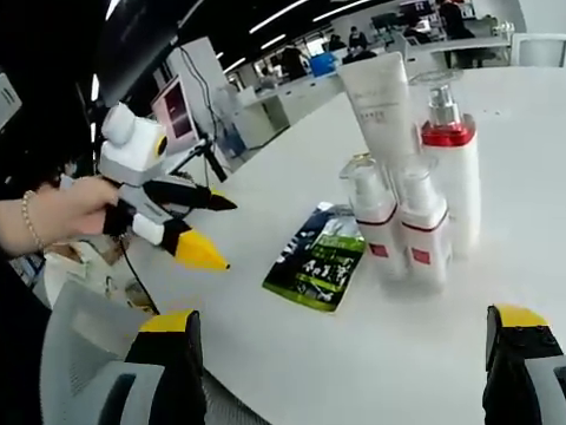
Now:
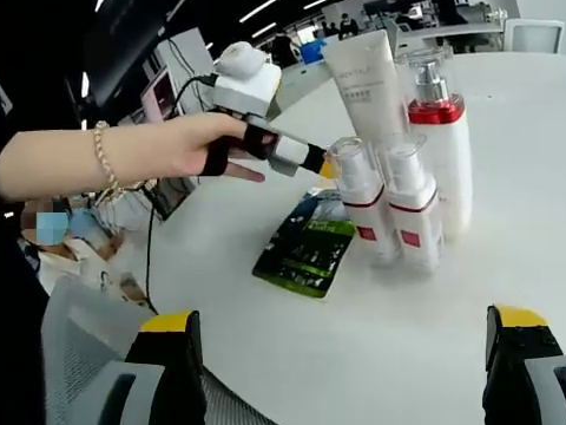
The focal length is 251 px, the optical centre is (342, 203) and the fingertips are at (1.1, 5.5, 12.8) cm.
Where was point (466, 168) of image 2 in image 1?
[475, 187]
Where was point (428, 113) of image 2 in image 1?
[440, 136]
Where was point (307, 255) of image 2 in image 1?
[317, 270]
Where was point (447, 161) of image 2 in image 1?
[457, 181]
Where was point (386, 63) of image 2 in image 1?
[400, 84]
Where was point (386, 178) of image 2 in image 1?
[399, 198]
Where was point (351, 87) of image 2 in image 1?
[366, 108]
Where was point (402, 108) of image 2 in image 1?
[415, 129]
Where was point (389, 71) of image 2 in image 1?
[403, 93]
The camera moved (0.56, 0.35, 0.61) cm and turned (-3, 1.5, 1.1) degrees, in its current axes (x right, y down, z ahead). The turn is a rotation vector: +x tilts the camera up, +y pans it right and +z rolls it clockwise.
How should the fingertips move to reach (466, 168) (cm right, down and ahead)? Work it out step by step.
Same point in image 1: (475, 187)
Lens distortion: too large to triangulate
Depth by eye ~ 17.6 cm
Right of the camera ~ 9.6 cm
Down from the camera ~ -2.7 cm
From the fingertips = (right, down, depth) - fingertips = (9.6, -2.7, 17.6) - (1.1, 5.5, 12.8) = (8.5, -8.2, 4.8) cm
Is that point where the fingertips would close? no
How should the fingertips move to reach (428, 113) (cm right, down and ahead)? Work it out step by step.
Same point in image 1: (440, 136)
Lens distortion: too large to triangulate
Depth by eye ~ 15.5 cm
Right of the camera ~ 5.9 cm
Down from the camera ~ -6.0 cm
From the fingertips = (right, down, depth) - fingertips = (5.9, -6.0, 15.5) - (1.1, 5.5, 12.8) = (4.8, -11.5, 2.7) cm
Is that point where the fingertips would close? no
